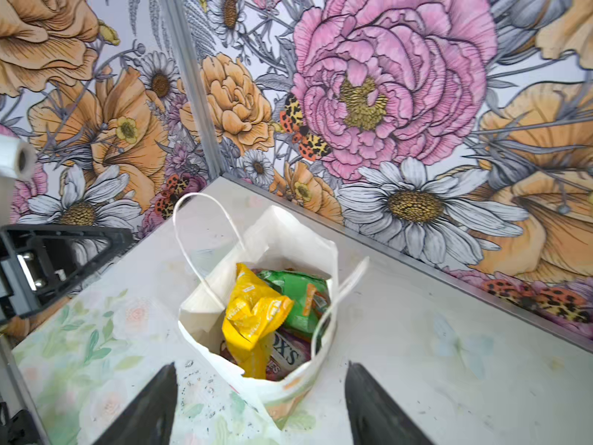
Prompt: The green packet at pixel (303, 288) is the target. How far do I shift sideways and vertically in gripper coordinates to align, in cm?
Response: The alignment correction needed for the green packet at pixel (303, 288) in the gripper's frame is 6.2 centimeters to the right and 12.7 centimeters down.

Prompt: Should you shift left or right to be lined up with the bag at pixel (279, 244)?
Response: My answer: right.

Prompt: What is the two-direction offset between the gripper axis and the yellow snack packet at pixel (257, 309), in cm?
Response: It's 0.2 centimeters to the left and 11.9 centimeters down in the gripper's frame.

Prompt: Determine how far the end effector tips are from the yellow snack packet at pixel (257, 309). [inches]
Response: roughly 8.0 inches

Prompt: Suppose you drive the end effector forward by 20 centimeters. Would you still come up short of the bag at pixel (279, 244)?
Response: yes

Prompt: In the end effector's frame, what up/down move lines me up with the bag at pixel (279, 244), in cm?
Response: The up/down offset of the bag at pixel (279, 244) from the tool axis, in the gripper frame, is 11.8 centimeters down.

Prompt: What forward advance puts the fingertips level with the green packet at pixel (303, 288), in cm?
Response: Around 21.3 centimeters forward.

